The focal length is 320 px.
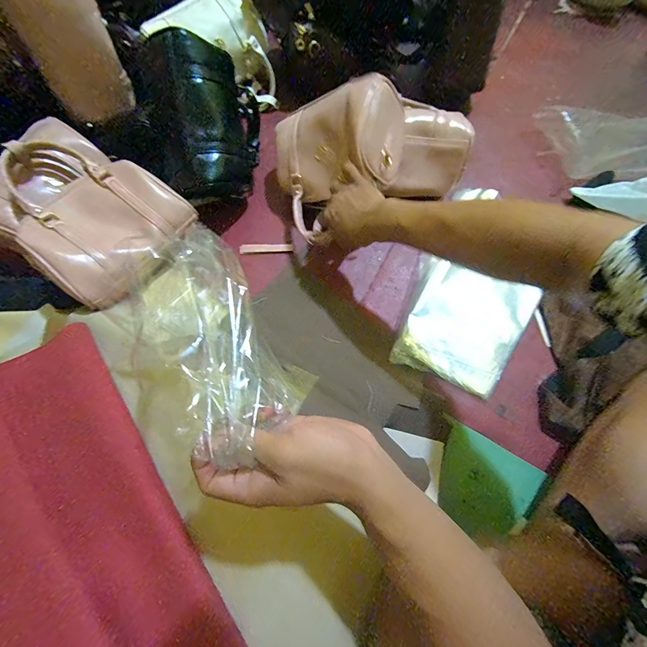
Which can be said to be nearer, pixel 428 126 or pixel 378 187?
pixel 378 187

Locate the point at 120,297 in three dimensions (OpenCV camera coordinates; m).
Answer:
(-0.310, -0.039, 0.483)

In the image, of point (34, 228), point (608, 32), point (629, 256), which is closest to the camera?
point (629, 256)

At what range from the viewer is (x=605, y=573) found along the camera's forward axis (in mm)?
349

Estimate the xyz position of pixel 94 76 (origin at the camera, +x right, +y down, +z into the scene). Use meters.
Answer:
(-0.430, -0.463, 0.593)

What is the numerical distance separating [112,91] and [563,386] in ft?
3.234

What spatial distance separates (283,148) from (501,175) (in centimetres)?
55.9

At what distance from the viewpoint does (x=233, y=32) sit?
0.648m

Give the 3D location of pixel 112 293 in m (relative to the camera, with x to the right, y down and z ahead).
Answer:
(-0.318, -0.046, 0.476)

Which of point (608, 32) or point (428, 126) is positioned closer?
point (428, 126)

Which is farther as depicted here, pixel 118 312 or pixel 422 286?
pixel 422 286

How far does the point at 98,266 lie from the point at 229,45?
0.540 m

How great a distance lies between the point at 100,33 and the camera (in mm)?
550

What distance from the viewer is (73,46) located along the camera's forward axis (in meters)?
0.557

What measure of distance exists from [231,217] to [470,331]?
48.9 centimetres

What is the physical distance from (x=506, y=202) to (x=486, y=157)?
59.8cm

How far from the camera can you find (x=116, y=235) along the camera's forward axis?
1.570 ft

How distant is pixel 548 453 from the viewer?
0.502m

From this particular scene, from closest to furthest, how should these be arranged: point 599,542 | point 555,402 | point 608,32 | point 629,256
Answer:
point 629,256
point 599,542
point 555,402
point 608,32

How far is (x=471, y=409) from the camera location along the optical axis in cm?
52.2

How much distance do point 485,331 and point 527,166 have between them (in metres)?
0.481

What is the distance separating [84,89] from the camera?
60.1 centimetres

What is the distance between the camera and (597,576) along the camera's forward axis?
35.2 cm
